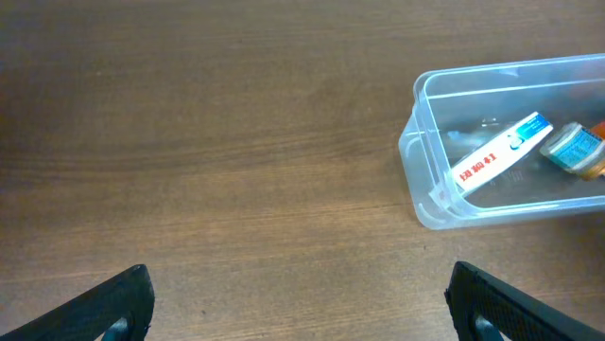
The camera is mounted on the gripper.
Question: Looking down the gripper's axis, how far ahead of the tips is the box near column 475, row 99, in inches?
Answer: about 9.3 inches

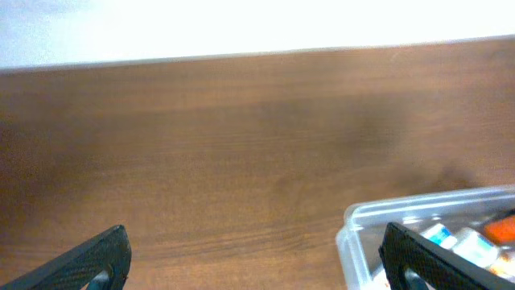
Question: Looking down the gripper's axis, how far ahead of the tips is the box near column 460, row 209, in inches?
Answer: about 8.6 inches

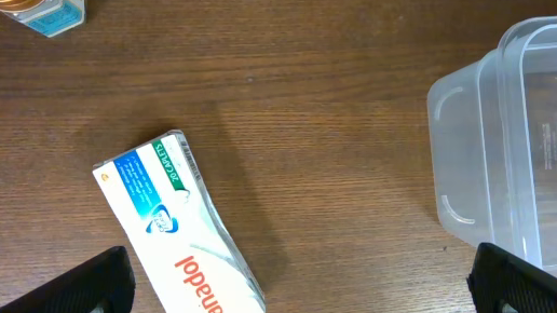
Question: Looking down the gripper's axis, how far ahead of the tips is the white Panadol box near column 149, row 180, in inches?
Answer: about 3.6 inches

